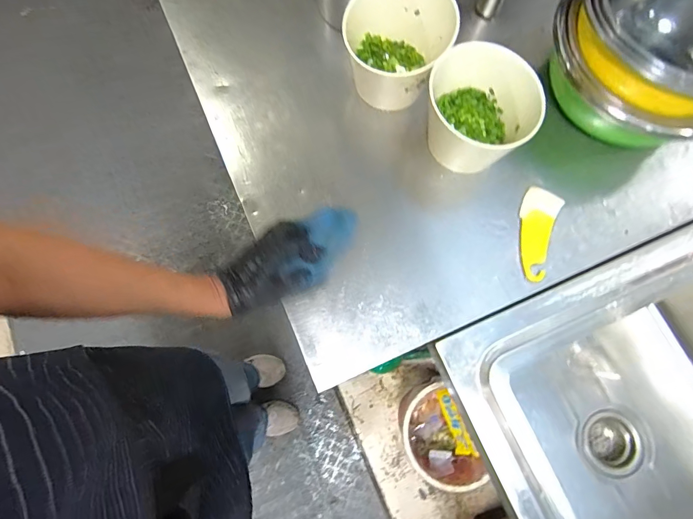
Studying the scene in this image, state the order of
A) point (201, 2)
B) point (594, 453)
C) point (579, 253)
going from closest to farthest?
point (579, 253)
point (201, 2)
point (594, 453)

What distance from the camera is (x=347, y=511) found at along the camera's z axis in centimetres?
119.3

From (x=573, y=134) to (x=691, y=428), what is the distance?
0.623 metres

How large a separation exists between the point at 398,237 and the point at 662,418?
684 millimetres

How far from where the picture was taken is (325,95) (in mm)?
591

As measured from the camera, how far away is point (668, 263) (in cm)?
54.1

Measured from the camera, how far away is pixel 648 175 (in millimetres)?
551

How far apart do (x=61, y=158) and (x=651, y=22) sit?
5.909ft

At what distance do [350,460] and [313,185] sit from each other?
0.997 meters

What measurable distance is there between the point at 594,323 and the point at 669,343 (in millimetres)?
424

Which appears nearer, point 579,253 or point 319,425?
point 579,253

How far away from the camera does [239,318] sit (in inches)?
50.22

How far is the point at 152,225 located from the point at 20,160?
2.015 feet

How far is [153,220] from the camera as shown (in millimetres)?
1377

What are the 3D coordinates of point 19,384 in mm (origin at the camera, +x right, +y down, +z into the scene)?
(-184, 71, 218)

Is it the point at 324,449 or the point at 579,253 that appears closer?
the point at 579,253

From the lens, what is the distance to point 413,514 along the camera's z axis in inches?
46.99

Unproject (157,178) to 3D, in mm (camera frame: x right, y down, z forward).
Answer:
(-699, -301, 1434)

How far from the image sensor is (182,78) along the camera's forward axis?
160.1 centimetres

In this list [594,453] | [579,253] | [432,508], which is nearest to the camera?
[579,253]

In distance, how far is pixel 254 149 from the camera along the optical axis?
56.3cm

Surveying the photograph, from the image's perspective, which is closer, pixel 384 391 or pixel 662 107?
pixel 662 107

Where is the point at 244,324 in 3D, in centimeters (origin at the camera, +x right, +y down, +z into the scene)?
(-33.3, 21.2, 126.6)
